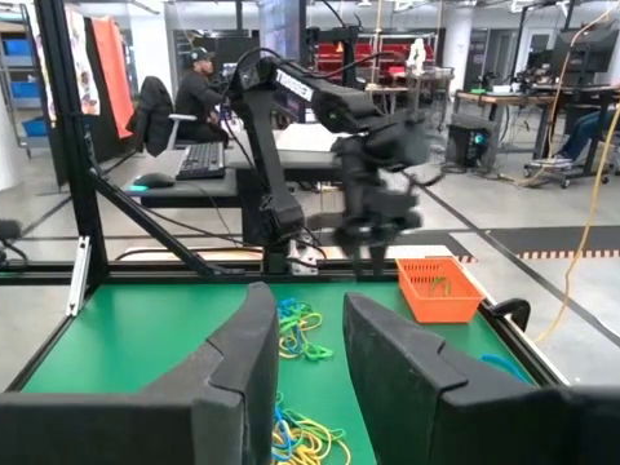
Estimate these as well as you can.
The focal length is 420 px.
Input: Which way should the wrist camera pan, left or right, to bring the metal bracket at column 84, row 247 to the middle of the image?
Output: Left.
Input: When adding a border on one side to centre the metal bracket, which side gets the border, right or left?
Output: Left.
